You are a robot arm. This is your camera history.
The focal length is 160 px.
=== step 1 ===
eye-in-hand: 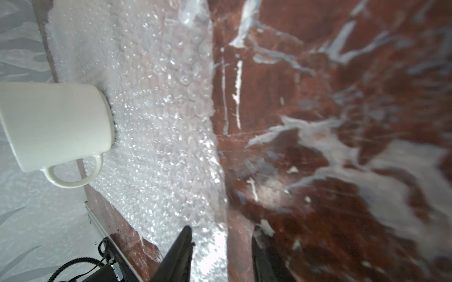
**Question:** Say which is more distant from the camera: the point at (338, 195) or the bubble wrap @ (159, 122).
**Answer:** the bubble wrap @ (159, 122)

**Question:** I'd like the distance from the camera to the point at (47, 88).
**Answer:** 15.9 centimetres

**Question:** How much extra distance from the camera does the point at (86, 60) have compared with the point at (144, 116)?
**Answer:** 7.4 centimetres

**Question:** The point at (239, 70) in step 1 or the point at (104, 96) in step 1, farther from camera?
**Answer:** the point at (104, 96) in step 1

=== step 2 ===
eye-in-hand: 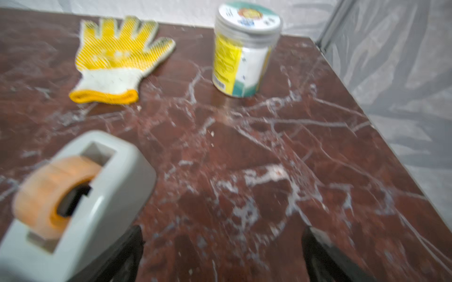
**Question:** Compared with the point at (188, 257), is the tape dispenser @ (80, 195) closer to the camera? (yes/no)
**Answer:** yes

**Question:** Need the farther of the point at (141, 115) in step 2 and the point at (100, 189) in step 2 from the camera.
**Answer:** the point at (141, 115) in step 2

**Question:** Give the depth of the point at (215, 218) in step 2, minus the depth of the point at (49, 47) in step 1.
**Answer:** -20.8 centimetres

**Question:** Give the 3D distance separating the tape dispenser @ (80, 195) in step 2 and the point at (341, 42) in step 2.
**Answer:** 53.8 centimetres

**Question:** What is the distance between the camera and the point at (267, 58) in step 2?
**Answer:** 20.7 centimetres

